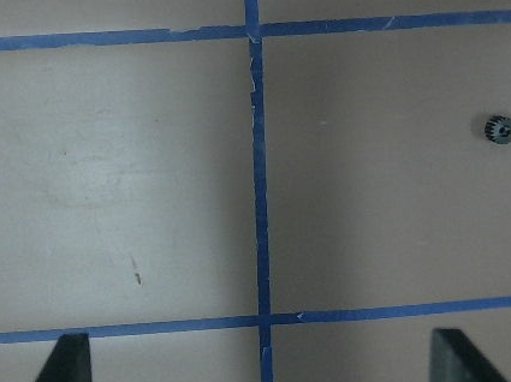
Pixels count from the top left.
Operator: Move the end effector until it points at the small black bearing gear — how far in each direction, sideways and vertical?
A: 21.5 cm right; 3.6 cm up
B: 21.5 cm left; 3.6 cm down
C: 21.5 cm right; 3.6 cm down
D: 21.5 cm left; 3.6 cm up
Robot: A
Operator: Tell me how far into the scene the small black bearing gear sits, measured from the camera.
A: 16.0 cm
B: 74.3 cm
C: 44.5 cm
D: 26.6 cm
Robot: C
